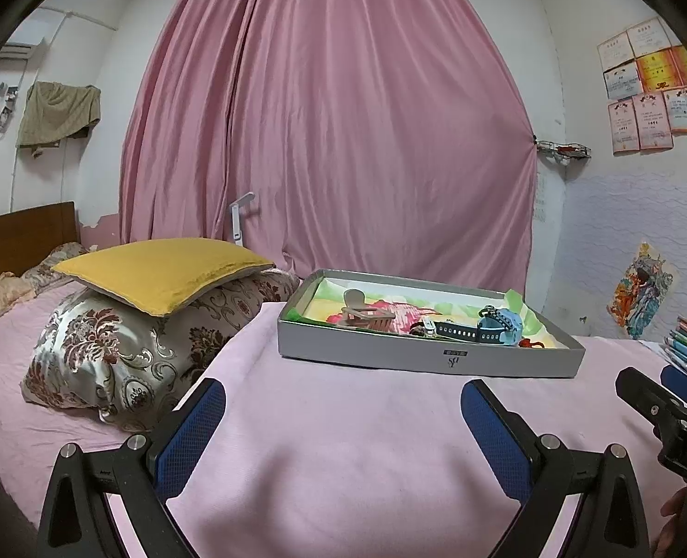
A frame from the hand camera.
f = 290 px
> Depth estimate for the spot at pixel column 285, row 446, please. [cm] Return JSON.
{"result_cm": 15.2}
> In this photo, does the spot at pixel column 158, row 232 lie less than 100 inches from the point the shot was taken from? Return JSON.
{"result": true}
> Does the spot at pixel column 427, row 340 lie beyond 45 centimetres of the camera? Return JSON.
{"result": false}
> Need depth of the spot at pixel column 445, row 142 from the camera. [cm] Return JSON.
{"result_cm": 119.3}
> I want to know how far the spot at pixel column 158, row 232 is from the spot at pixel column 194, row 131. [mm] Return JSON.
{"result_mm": 657}
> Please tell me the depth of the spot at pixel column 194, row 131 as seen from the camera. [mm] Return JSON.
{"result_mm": 1273}
